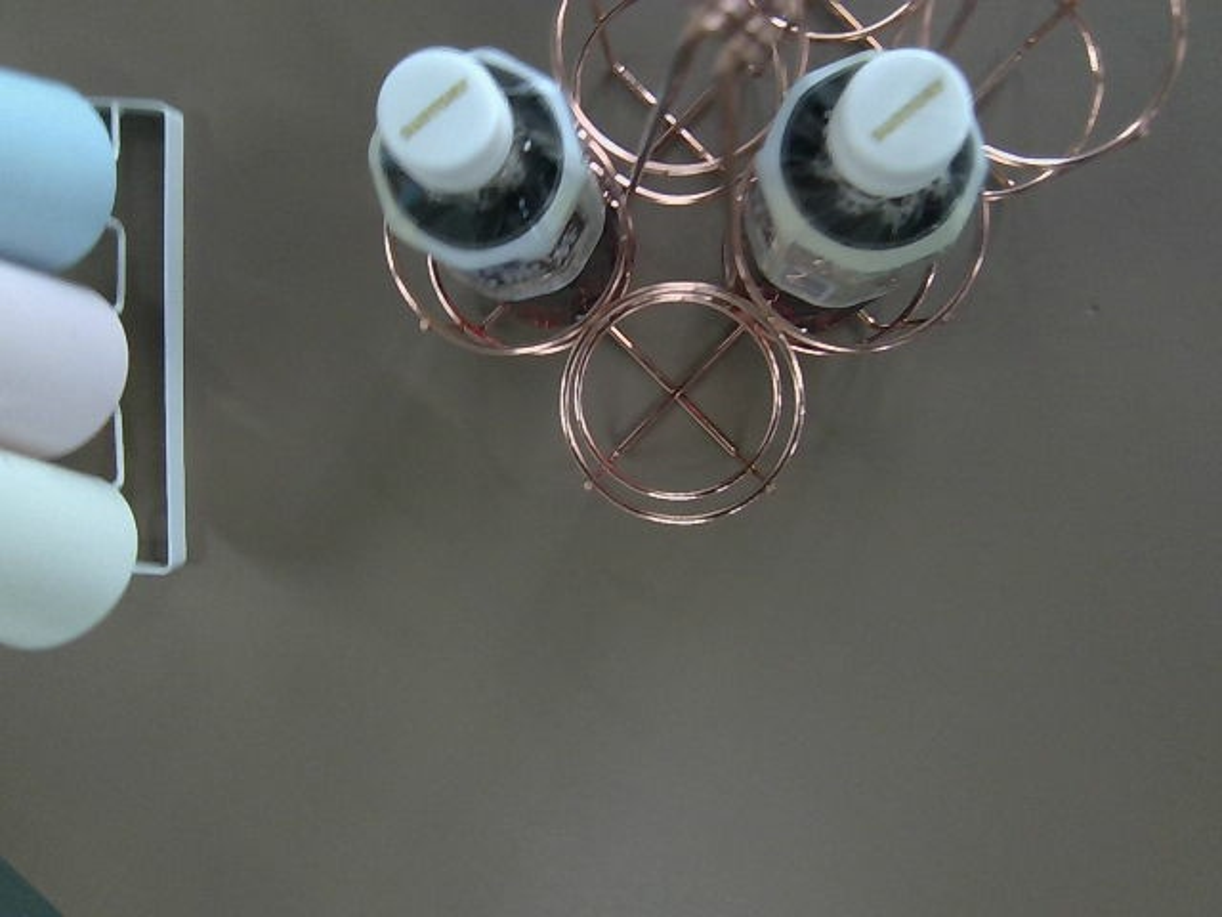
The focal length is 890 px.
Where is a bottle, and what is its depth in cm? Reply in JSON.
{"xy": [485, 186], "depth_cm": 26.3}
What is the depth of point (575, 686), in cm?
46.9
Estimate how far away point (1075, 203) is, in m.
0.41
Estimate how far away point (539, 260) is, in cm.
30.7
